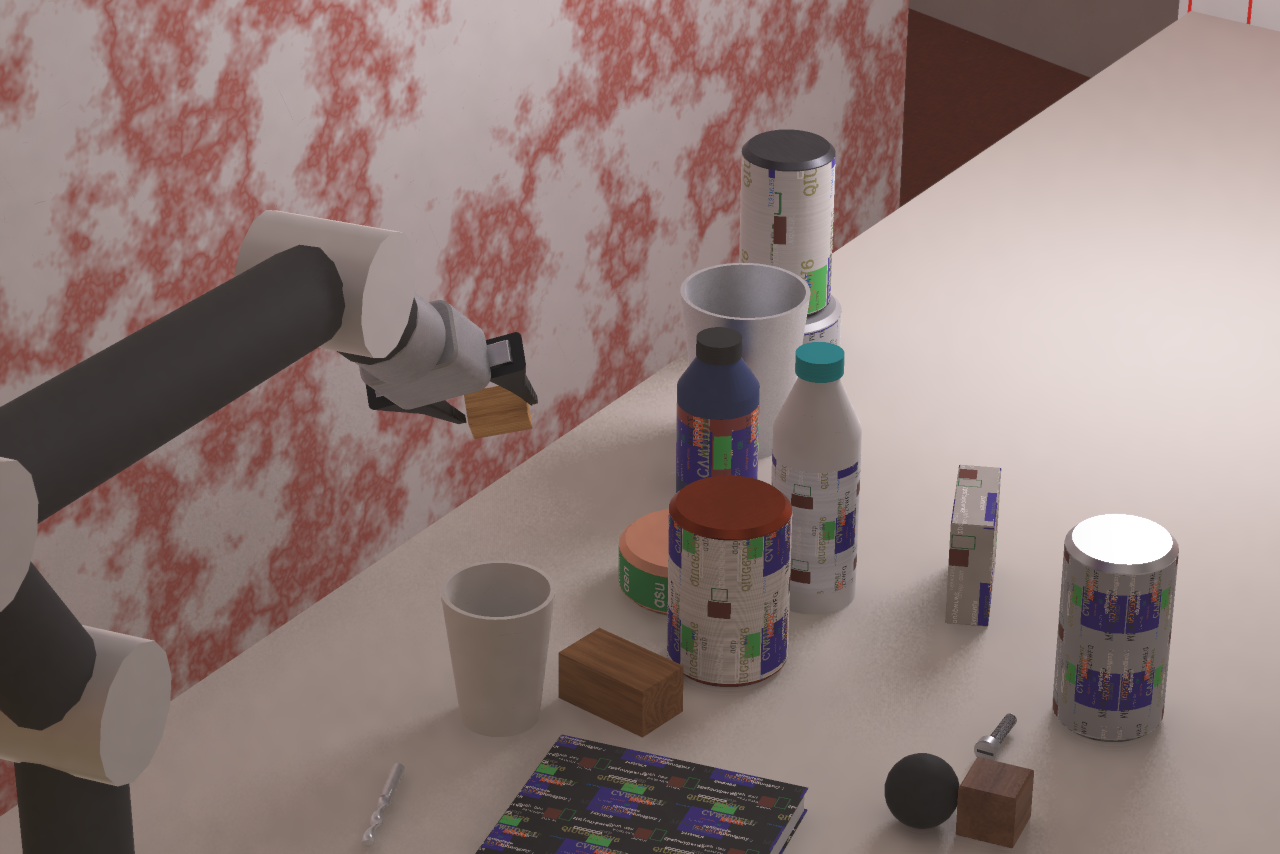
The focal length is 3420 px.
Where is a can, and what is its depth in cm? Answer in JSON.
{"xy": [1114, 627], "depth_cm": 197.6}
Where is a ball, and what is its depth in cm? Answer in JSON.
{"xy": [922, 790], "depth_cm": 191.3}
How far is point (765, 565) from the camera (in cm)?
203.0
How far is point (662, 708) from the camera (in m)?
2.026
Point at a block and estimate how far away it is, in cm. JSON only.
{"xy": [620, 682], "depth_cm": 201.4}
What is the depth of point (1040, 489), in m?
2.286
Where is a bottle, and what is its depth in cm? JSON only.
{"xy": [717, 411], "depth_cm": 222.3}
